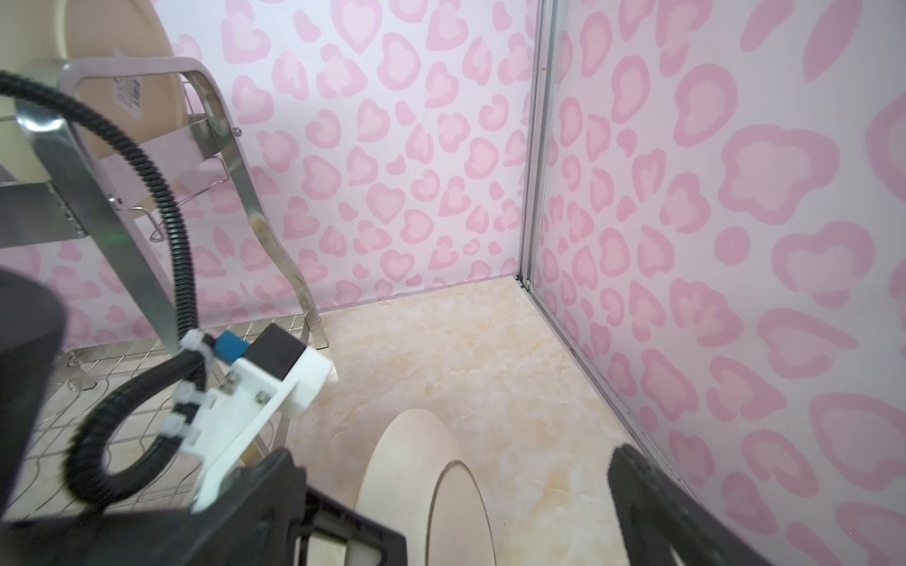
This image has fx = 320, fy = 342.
**Which direction and how far sideways to align the fingertips with the dish rack located at (89, 199) (centimeters)? Say it as you would aloud.**
Nineteen centimetres left.

**Determine the vertical component, in the gripper camera image, of the dish rack located at (89, 199)'s offset from the gripper's pointing line. In centimeters, please. Say it as you would aloud.**
Five centimetres up.

**How far forward must the end effector still travel before its fingertips draw even with the dish rack located at (89, 199) (centimeters)? Say it as you would aloud.**
Eleven centimetres.

